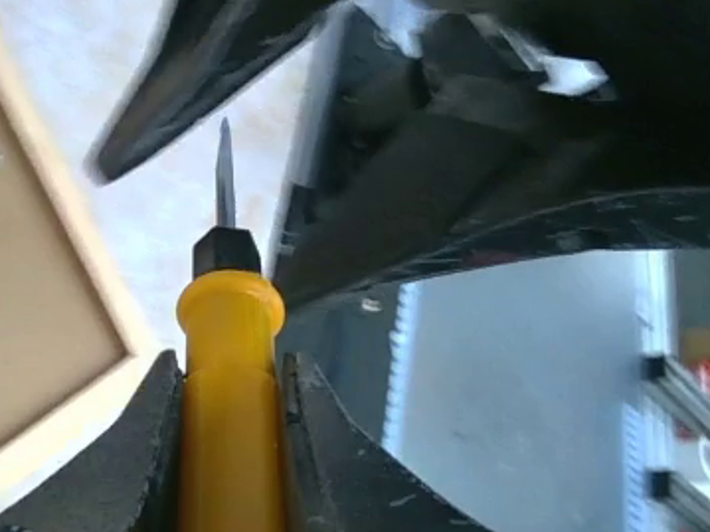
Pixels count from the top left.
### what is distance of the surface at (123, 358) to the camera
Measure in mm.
Its depth is about 394 millimetres.

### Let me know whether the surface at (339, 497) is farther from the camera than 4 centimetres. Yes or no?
Yes

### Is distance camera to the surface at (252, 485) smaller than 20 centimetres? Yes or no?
Yes

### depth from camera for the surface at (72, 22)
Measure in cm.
Looks like 43.4 centimetres.

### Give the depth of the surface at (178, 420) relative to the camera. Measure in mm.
About 122 millimetres.

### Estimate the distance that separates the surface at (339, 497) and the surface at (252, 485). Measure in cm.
It's about 2.6 centimetres.

